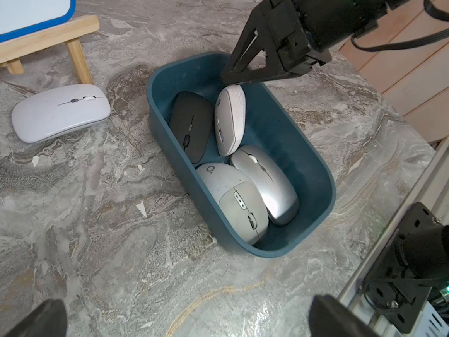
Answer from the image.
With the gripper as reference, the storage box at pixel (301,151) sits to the right.
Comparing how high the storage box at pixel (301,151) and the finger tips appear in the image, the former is higher.
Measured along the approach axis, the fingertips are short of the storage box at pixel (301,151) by 24.8 centimeters.
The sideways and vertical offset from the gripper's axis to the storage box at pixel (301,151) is 14.9 centimeters to the right and 6.1 centimeters down.
